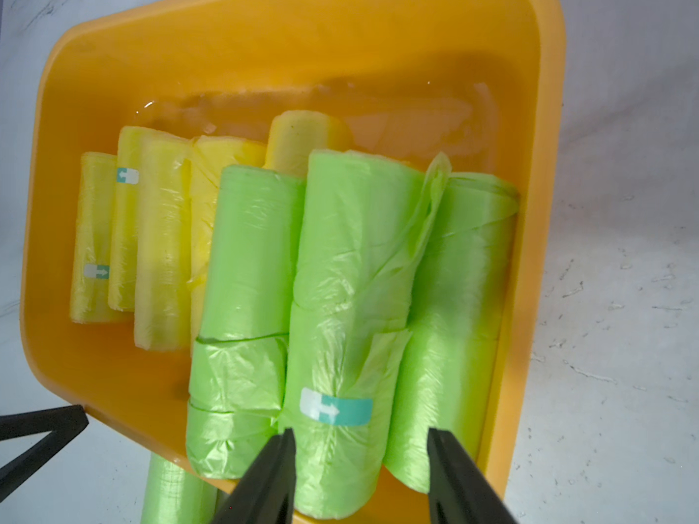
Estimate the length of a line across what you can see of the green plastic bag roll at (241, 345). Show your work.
Physical size ≈ 12.4 cm
Edges: (226, 478), (262, 169)
Apparent size = √((262 - 226)² + (478 - 169)²) = 311 px
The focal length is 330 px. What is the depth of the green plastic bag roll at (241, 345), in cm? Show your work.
Distance = focal length · physical size / apparent size = 330 · 12.4 / 311 = 13.2 cm
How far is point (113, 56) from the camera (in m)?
0.244
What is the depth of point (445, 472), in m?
0.080
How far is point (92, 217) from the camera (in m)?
0.259
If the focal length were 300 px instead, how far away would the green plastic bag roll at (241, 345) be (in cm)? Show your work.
Distance = focal length · physical size / apparent size = 300 · 12.4 / 311 = 12.0 cm
